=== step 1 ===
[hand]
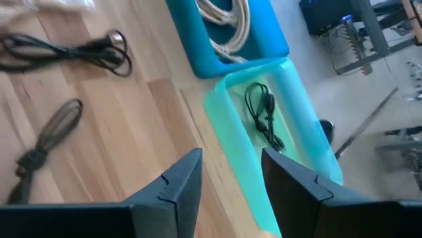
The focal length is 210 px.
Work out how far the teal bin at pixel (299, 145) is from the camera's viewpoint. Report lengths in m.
0.435
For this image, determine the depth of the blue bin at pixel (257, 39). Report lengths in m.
0.436
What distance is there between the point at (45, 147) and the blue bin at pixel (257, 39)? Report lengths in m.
0.389
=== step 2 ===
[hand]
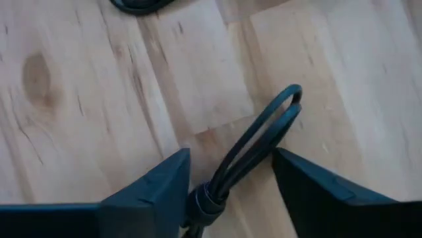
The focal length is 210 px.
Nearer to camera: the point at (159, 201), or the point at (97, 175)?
point at (159, 201)
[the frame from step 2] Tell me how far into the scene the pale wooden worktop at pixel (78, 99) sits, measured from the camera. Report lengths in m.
0.117
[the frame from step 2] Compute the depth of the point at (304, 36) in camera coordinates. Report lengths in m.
0.109
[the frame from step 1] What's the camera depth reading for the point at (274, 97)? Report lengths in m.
0.436
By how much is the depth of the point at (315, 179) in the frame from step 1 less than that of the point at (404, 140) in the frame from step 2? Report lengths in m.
0.034
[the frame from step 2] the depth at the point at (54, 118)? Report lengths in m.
0.118
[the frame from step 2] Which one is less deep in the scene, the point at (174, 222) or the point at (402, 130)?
point at (174, 222)
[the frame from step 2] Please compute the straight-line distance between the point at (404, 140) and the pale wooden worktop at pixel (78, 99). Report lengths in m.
0.171
